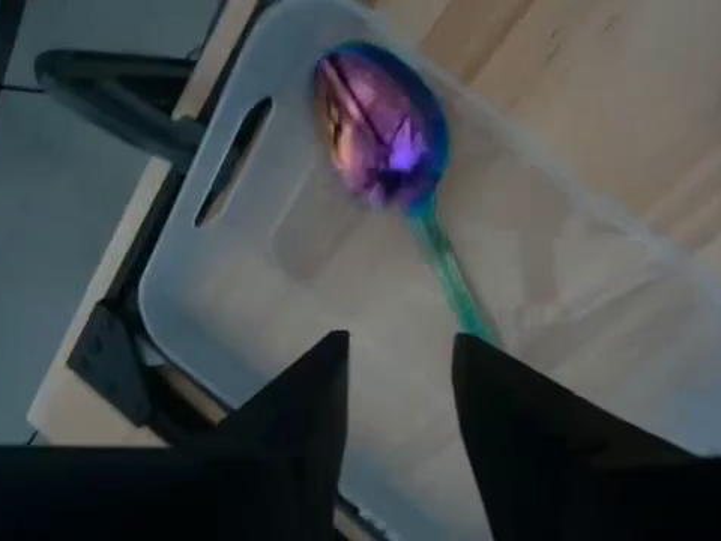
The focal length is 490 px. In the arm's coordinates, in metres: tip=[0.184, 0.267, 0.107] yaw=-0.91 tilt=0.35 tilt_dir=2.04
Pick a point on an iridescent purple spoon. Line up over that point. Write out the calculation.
Iridescent purple spoon: at (377, 104)
Where the gripper would land: (479, 248)
Gap right in the image ~ -0.035 m
Gap up in the image ~ 0.059 m
Image right, in the arm's axes = (cos(yaw), sin(yaw)) = (cos(-0.91), sin(-0.91)) = (0.614, -0.790)
Image up, in the arm's axes = (-sin(yaw), cos(yaw)) = (0.790, 0.614)
Move = gap right * image right + gap up * image up = -0.035 * (0.614, -0.790) + 0.059 * (0.790, 0.614) = (0.025, 0.064) m
Goal = tip + move = (0.184, 0.267) + (0.025, 0.064) = (0.209, 0.331) m
Length of the move = sqrt(0.025**2 + 0.064**2) = 0.069 m
Lined up before moving (within 0.02 m)? 0.069 >= 0.02, so no
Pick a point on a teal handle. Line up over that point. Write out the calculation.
Teal handle: at (424, 223)
Where the gripper would land: (479, 248)
Gap right in the image ~ -0.025 m
Gap up in the image ~ 0.010 m
Image right, in the arm's axes = (cos(yaw), sin(yaw)) = (cos(-0.91), sin(-0.91)) = (0.614, -0.790)
Image up, in the arm's axes = (-sin(yaw), cos(yaw)) = (0.790, 0.614)
Move = gap right * image right + gap up * image up = -0.025 * (0.614, -0.790) + 0.010 * (0.790, 0.614) = (-0.007, 0.026) m
Goal = tip + move = (0.184, 0.267) + (-0.007, 0.026) = (0.177, 0.293) m
Length of the move = sqrt((-0.007)**2 + 0.026**2) = 0.027 m
Lined up before moving (within 0.02 m)? 0.027 >= 0.02, so no
